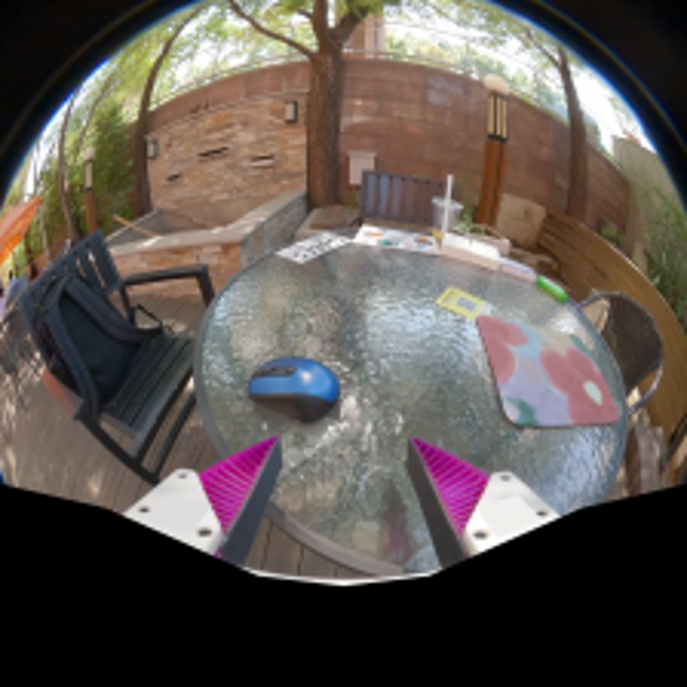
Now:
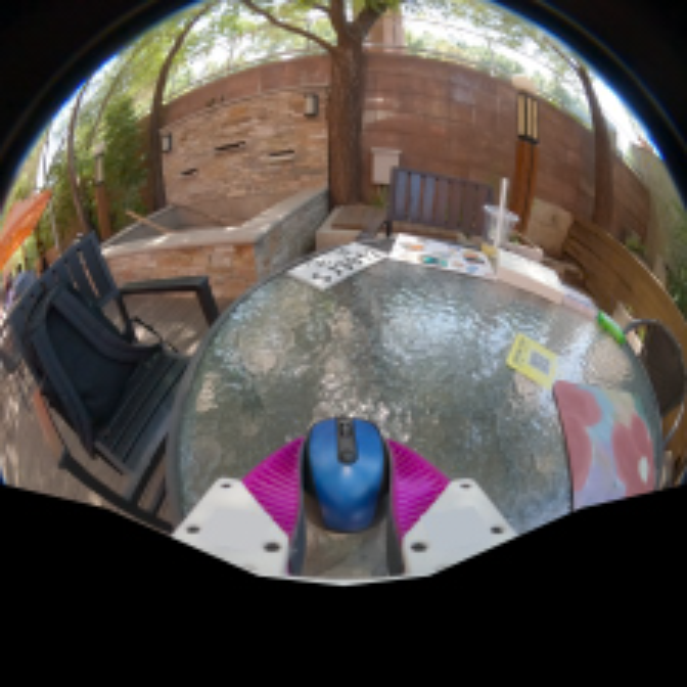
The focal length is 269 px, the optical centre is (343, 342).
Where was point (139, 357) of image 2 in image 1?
[142, 338]
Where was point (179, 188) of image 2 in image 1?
[163, 194]
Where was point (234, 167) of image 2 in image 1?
[217, 172]
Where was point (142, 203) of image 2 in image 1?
[129, 209]
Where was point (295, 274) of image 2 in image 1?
[280, 254]
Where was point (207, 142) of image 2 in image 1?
[191, 148]
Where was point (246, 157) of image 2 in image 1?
[228, 163]
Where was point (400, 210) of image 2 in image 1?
[370, 208]
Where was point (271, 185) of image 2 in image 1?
[252, 189]
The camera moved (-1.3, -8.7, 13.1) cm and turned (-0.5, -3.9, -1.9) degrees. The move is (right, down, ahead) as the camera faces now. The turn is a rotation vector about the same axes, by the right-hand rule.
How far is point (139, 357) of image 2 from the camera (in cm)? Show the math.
In image 1: (142, 338)
Lens distortion: too large to triangulate
Estimated depth ≈ 65.1 cm
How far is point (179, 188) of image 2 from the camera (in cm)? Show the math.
In image 1: (163, 194)
Lens distortion: too large to triangulate
Estimated depth ≈ 288.6 cm
